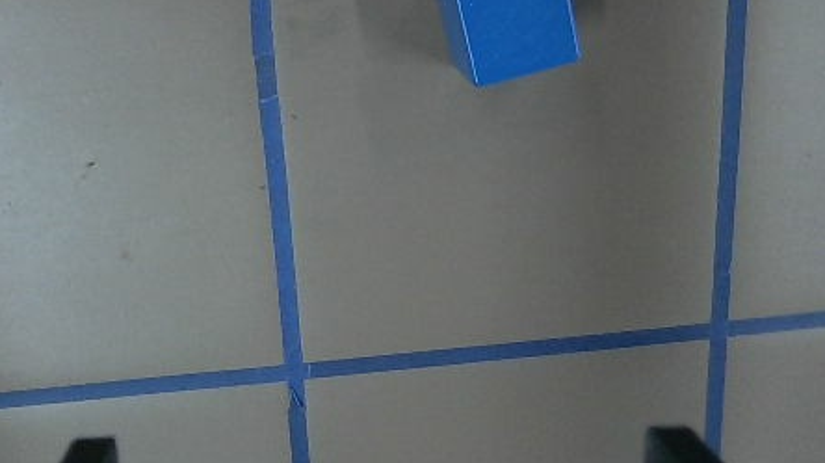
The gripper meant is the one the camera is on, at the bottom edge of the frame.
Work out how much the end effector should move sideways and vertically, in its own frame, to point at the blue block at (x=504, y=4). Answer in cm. right 7.1, up 9.2
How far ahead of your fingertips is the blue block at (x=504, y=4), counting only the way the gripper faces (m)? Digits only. 0.229
